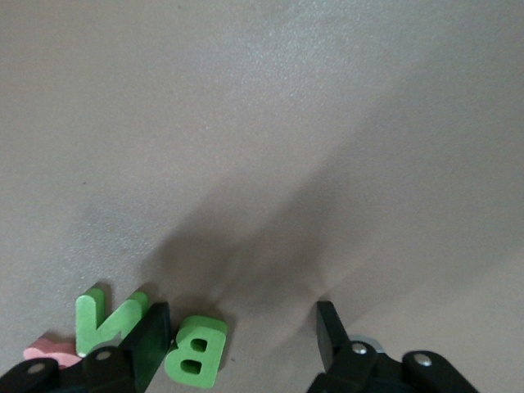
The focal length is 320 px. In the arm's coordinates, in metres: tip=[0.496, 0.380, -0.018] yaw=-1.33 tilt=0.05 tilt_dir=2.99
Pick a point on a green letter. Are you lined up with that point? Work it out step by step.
Green letter: at (191, 363)
Going straight down, the gripper lands at: (242, 313)
Error right in the image ≈ -0.023 m
Error up in the image ≈ -0.016 m
Image right, in the arm's axes = (cos(yaw), sin(yaw)) = (cos(-1.33), sin(-1.33)) = (0.238, -0.971)
Image up, in the arm's axes = (-sin(yaw), cos(yaw)) = (0.971, 0.238)
Move = error right × image right + error up × image up = -0.023 × (0.238, -0.971) + (-0.016) × (0.971, 0.238) = (-0.021, 0.019) m
New position = tip + move = (0.496, 0.380) + (-0.021, 0.019) = (0.475, 0.399) m
Length of the move = √((-0.021)² + 0.019²) = 0.028 m
Lined up (within 0.02 m)? 0.028 ≥ 0.02, so no
